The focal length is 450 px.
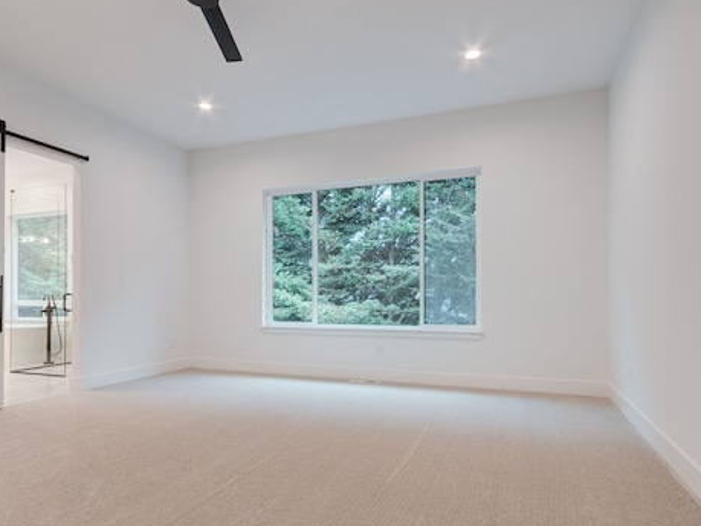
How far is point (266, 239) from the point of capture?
5.79 meters

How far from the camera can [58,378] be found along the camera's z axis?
17.5 ft

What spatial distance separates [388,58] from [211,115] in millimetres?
2131

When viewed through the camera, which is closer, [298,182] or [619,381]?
[619,381]

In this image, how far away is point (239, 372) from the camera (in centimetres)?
556

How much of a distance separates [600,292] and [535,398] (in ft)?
3.88

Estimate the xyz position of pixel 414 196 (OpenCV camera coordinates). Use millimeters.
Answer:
(729, -756, 5236)

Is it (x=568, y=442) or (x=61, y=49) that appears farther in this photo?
(x=61, y=49)

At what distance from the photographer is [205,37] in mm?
3438

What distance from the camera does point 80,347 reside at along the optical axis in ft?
14.5

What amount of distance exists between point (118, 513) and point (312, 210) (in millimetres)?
4231

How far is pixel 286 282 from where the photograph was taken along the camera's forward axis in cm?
574

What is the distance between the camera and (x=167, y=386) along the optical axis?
4624 millimetres

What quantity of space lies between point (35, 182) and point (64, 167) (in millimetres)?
799

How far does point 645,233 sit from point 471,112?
2361mm

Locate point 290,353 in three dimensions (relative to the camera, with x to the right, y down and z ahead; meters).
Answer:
(-0.74, 1.12, 5.42)

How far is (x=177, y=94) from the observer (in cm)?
437

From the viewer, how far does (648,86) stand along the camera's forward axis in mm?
3063

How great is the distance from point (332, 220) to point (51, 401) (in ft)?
11.5

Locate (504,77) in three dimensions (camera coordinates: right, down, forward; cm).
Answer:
(138, -166, 416)

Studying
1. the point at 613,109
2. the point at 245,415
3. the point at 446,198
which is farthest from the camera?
the point at 446,198

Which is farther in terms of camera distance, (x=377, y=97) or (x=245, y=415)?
(x=377, y=97)

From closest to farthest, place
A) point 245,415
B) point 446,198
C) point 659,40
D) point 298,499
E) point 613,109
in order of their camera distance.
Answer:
point 298,499 → point 659,40 → point 245,415 → point 613,109 → point 446,198
